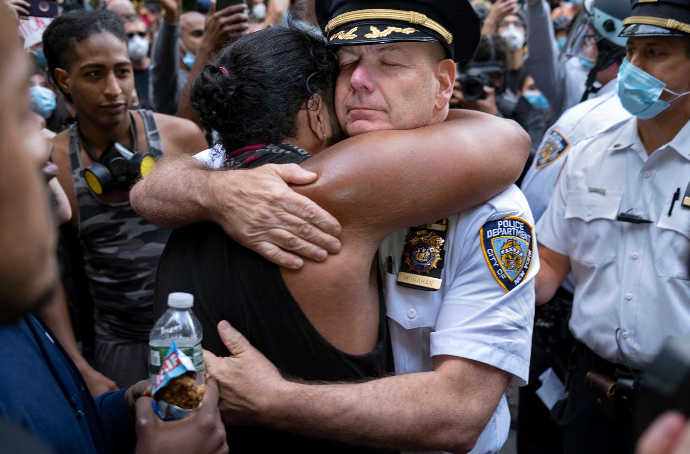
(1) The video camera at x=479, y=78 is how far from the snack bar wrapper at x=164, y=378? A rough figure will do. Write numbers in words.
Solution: One hundred seventy-six centimetres.
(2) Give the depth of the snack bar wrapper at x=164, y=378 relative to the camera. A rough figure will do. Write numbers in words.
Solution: One hundred one centimetres.
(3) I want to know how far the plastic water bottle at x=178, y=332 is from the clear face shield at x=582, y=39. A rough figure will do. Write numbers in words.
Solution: One hundred seventy-seven centimetres.
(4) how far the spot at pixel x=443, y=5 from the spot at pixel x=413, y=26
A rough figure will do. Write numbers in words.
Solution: Six centimetres.
